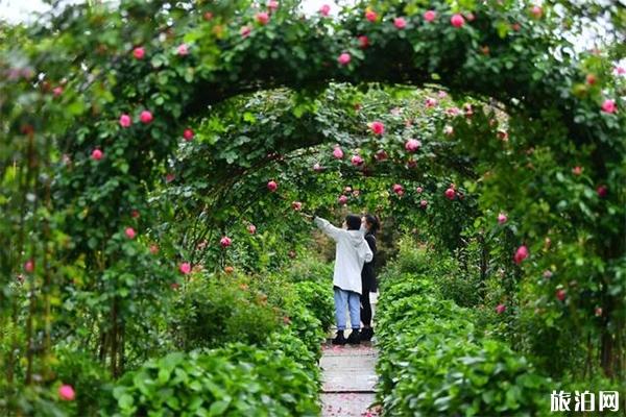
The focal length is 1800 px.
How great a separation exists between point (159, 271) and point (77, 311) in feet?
1.48

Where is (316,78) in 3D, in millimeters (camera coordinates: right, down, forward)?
(18, -636, 8812)

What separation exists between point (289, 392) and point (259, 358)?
286mm

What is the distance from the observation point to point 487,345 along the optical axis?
28.9ft

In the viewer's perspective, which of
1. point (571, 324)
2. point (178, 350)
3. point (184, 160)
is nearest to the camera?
point (571, 324)

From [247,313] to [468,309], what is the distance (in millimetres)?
6167

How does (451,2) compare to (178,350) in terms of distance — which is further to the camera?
(178,350)

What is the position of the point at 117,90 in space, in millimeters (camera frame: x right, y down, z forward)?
(-930, -563, 8555)

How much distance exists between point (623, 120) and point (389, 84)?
1296 millimetres

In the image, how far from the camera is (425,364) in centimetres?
955

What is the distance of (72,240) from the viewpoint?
8391 mm

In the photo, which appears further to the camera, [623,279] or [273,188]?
[273,188]

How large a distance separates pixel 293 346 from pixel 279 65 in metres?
4.40

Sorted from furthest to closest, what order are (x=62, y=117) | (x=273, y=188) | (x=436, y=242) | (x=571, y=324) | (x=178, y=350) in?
(x=436, y=242) > (x=273, y=188) > (x=178, y=350) > (x=571, y=324) > (x=62, y=117)

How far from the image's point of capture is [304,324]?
15.7 metres

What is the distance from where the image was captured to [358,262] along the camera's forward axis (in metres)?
18.8

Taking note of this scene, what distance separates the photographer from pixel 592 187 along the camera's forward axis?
342 inches

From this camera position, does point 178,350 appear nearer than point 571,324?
No

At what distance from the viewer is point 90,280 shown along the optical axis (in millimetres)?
8836

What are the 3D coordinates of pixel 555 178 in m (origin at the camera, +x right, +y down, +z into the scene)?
(1.15, -0.14, 8.52)

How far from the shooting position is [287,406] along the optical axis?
9094 millimetres

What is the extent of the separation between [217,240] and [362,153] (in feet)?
16.4

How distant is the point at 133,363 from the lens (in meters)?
9.83
